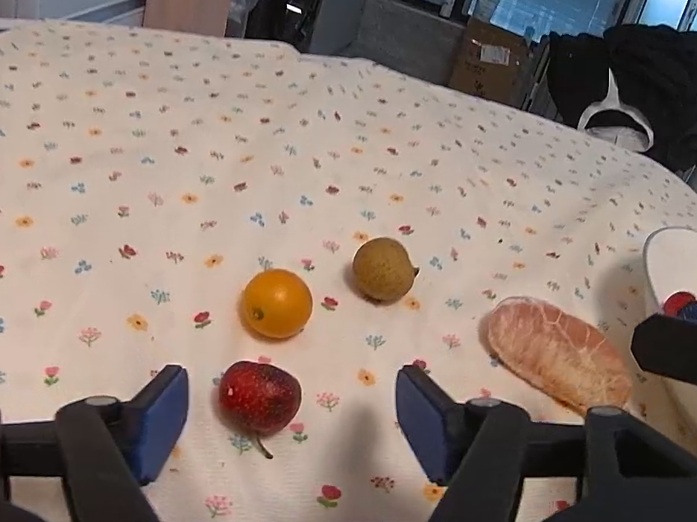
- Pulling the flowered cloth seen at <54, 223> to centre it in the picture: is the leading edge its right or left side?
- right
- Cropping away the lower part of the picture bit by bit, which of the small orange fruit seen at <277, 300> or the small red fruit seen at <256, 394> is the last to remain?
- the small orange fruit
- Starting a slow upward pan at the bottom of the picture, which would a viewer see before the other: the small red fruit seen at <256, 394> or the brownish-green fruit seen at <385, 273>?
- the small red fruit
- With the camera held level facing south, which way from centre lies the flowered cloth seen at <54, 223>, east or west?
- east
